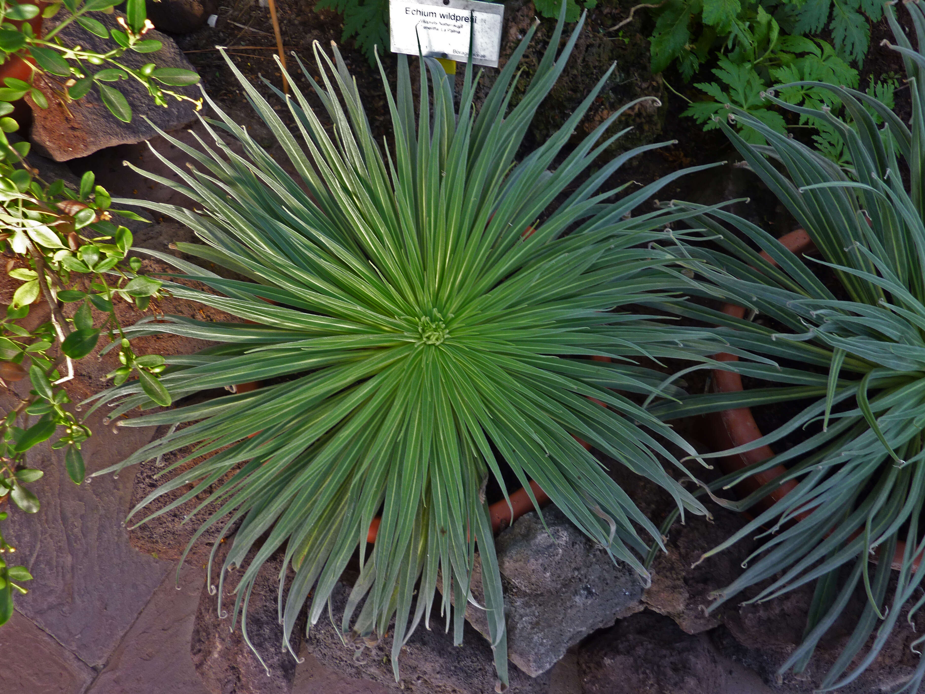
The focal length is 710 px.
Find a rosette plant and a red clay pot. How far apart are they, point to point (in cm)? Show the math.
Rosette plant: pixel (410, 341), depth ≈ 63.6 cm
Red clay pot: pixel (746, 423), depth ≈ 68.9 cm
Gap in the image plane ≈ 33.0 cm
Depth gap = 68.9 − 63.6 = 5.3 cm
Straight-line distance = √(gap in the image plane² + depth gap²) = √(33.0² + 5.3²) = 33.4 cm
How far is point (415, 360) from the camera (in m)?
0.634
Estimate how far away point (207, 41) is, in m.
0.930
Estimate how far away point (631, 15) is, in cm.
82.2
